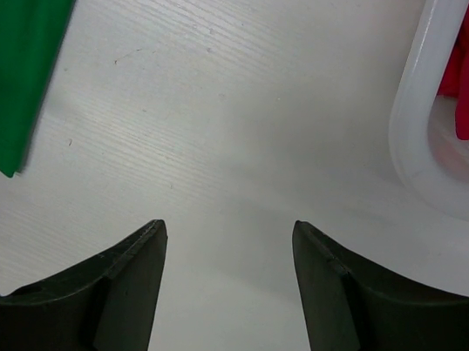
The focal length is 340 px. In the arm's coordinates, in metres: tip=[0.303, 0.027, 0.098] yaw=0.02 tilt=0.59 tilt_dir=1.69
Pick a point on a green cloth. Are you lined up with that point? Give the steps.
Green cloth: pixel (10, 16)
Where the gripper would land: (239, 172)
Offset right in the picture ≈ -0.149 m
Offset up in the picture ≈ 0.105 m
Picture right, in the arm's axes = (cos(yaw), sin(yaw)) = (cos(0.02), sin(0.02)) = (1.000, 0.020)
Picture up, in the arm's axes = (-sin(yaw), cos(yaw)) = (-0.020, 1.000)
Move = offset right × picture right + offset up × picture up = -0.149 × (1.000, 0.020) + 0.105 × (-0.020, 1.000) = (-0.151, 0.102) m
Goal = tip + move = (0.303, 0.027) + (-0.151, 0.102) = (0.152, 0.129) m
Length of the move = √((-0.151)² + 0.102²) = 0.182 m
Lined up (within 0.02 m)? 0.182 ≥ 0.02, so no
